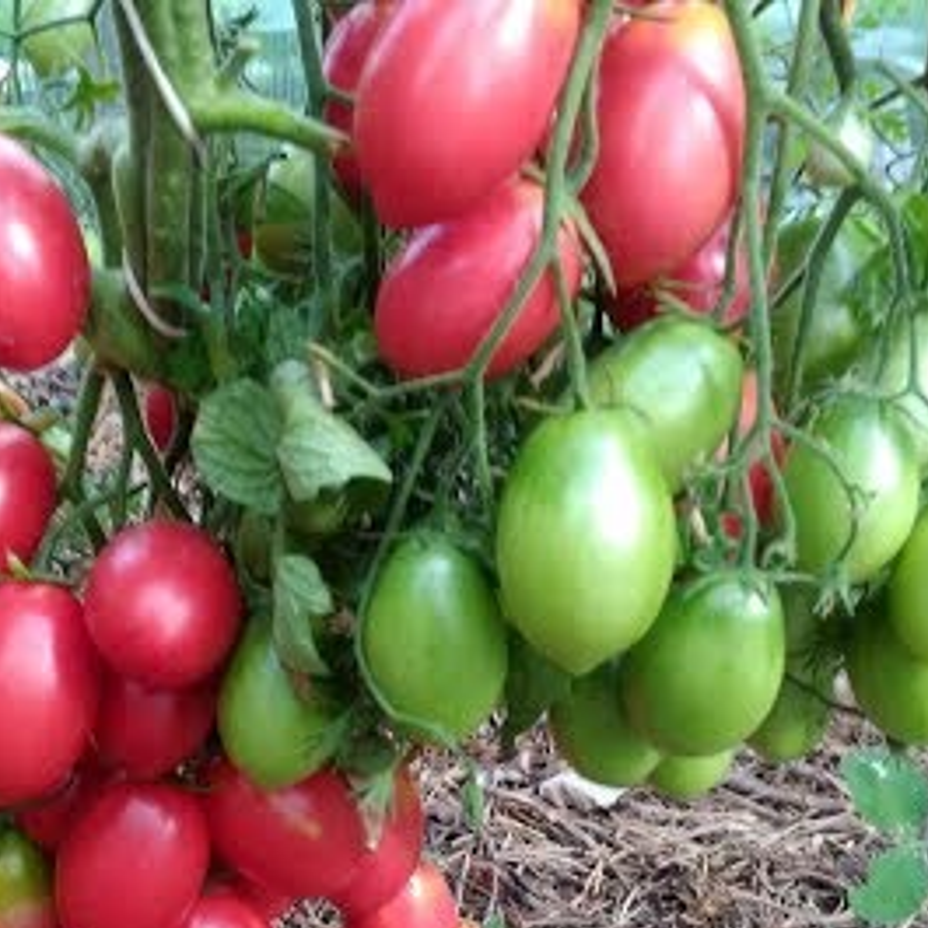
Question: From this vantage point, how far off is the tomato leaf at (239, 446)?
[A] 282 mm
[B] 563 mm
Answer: B

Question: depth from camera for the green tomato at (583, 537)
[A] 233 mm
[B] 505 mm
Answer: B

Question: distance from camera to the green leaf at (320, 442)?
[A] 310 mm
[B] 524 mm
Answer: B

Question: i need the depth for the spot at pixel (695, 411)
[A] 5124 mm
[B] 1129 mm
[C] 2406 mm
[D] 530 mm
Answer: D

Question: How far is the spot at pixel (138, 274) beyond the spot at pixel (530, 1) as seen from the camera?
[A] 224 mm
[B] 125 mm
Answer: B

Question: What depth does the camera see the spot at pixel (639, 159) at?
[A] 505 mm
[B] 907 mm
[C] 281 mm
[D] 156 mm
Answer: A

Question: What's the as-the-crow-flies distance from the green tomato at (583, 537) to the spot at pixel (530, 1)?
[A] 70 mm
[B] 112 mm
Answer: B

